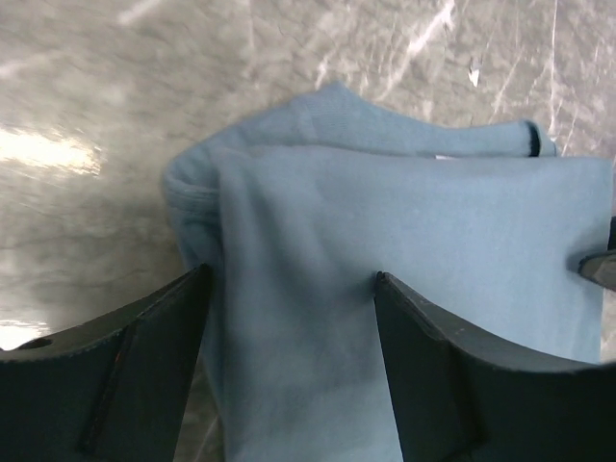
What's the sideways correction so the jaws line up with the cloth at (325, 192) in millimetres? No need to be exact.
13 to the right
Quick check: fingertips to the cloth, along the approach axis, how far in millimetres? No need to be exact. Digits only.
27
